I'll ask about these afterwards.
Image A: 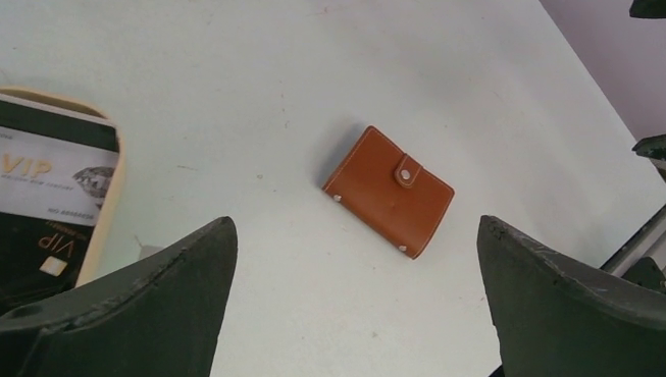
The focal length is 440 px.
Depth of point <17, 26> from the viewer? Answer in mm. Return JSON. {"result_mm": 350}
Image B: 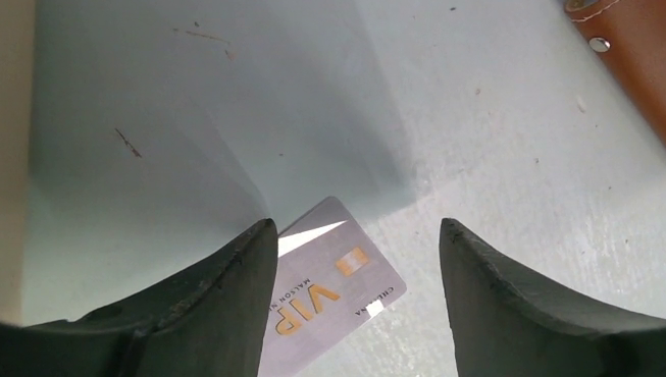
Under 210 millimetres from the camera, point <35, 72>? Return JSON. {"result": true}
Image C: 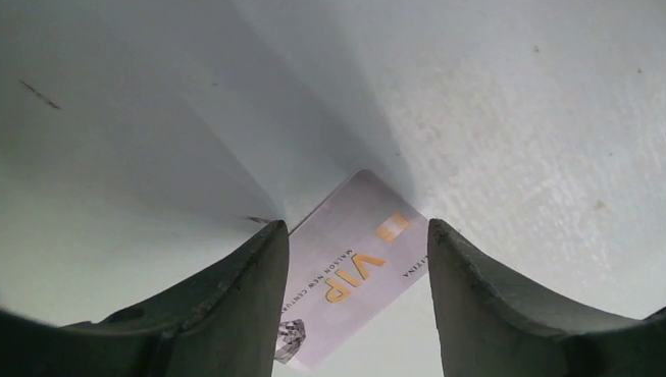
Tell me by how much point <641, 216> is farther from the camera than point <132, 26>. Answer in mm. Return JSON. {"result_mm": 61}
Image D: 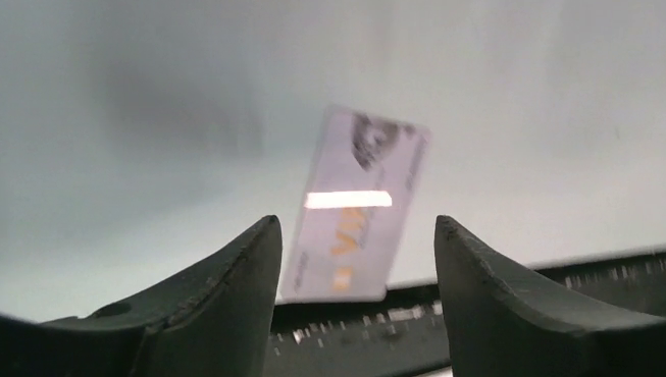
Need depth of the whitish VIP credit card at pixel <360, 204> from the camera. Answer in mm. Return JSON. {"result_mm": 195}
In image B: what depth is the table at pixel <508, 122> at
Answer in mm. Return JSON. {"result_mm": 159}
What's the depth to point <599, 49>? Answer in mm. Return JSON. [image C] {"result_mm": 137}
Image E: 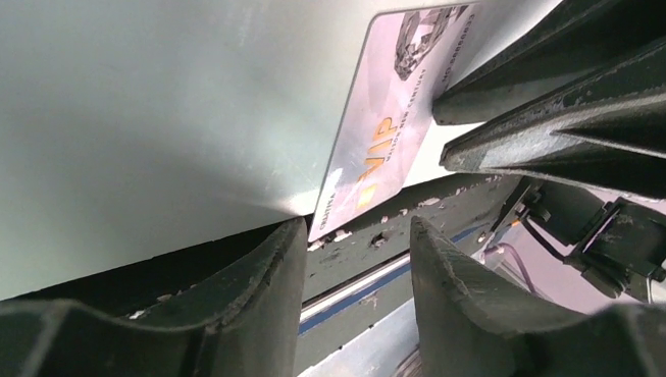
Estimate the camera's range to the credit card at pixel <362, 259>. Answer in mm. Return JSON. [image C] {"result_mm": 166}
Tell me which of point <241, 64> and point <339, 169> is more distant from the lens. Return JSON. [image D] {"result": "point <339, 169>"}
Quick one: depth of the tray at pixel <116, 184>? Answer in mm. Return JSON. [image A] {"result_mm": 299}
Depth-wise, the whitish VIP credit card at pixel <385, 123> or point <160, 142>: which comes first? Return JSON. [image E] {"result": "point <160, 142>"}
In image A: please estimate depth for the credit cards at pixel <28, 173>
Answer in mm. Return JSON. {"result_mm": 287}
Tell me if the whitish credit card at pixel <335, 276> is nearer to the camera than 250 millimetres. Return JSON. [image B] {"result": true}
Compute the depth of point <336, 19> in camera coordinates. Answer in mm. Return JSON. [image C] {"result_mm": 122}
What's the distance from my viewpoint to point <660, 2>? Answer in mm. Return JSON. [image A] {"result_mm": 230}
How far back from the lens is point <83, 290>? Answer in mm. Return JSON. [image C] {"result_mm": 154}
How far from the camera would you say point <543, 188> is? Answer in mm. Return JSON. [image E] {"result_mm": 448}
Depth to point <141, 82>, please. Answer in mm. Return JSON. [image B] {"result_mm": 129}
